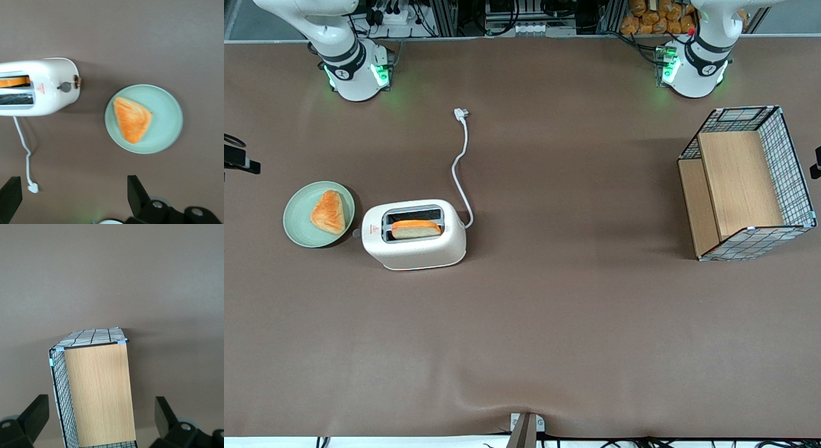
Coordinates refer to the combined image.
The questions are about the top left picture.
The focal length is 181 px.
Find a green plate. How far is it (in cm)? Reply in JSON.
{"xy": [169, 126], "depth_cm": 48.0}
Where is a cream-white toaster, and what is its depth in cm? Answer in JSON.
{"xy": [30, 86], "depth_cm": 41.8}
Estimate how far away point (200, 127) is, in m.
0.467
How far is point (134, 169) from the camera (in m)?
0.558
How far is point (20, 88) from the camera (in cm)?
41.7
